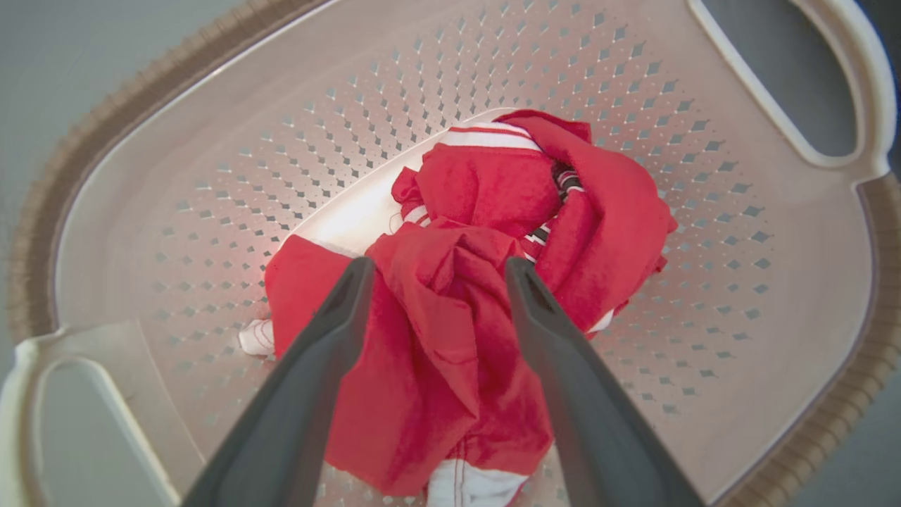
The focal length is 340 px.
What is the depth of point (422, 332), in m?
0.14
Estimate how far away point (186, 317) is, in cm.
16.1
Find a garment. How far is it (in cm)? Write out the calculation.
Pixel: (521, 192)
Opposite edges: (367, 481), (589, 128)
Size in the image = √((589 − 367)² + (481 − 128)²) = 417 px
Actual size ≈ 24.2 cm
Distance = focal length × actual size / size in the image = 340 × 24.2 / 417 = 19.7 cm
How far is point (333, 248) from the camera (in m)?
0.25
